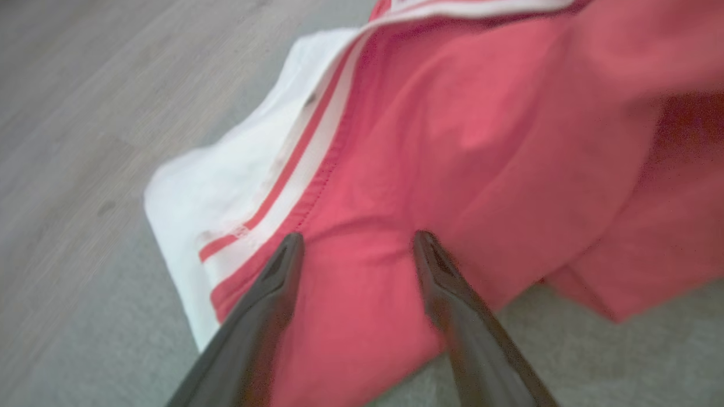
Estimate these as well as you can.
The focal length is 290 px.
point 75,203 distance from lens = 55.5 centimetres
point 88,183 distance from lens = 57.6 centimetres
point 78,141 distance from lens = 62.8 centimetres
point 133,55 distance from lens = 75.6 centimetres
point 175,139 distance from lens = 62.7 centimetres
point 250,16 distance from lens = 81.8 centimetres
